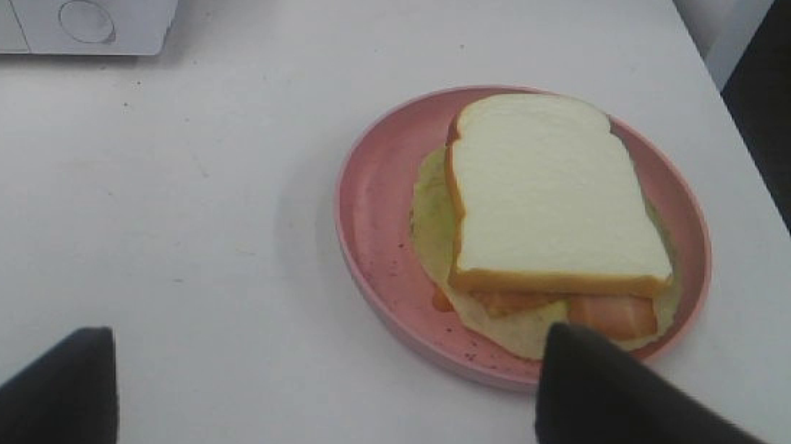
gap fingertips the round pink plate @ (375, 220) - 31.4 centimeters.
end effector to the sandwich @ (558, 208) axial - 25.2 centimeters.
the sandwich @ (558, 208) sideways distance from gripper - Right by 12.8 centimeters.
